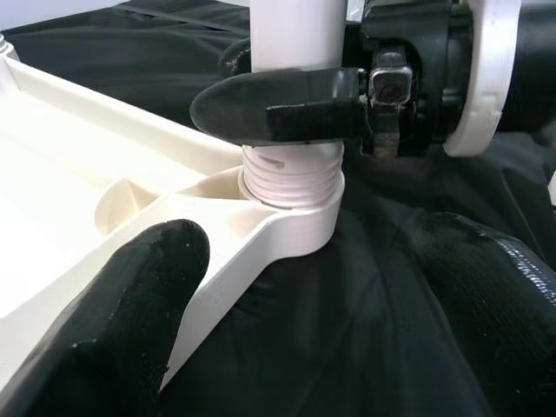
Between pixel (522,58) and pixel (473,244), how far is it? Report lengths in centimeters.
about 6.2 centimeters
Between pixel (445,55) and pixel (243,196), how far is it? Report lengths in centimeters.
about 11.7 centimeters
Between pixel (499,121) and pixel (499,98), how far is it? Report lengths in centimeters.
about 1.1 centimeters
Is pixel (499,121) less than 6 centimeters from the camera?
no
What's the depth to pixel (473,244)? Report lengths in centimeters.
about 7.6 centimeters
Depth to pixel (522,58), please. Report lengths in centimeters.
about 9.8 centimeters
